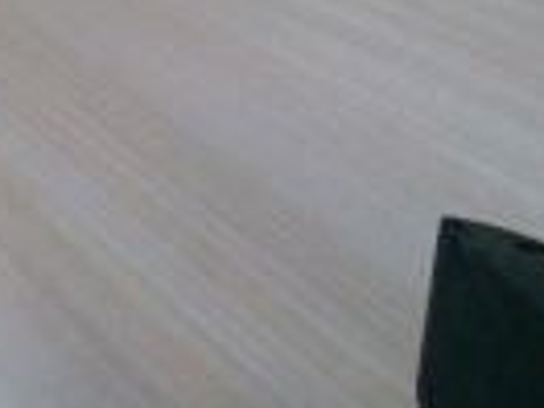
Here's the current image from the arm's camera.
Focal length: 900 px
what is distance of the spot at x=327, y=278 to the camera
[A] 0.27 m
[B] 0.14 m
B
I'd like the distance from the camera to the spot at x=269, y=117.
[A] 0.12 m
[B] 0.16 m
B
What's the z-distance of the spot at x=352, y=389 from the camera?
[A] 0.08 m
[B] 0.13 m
B
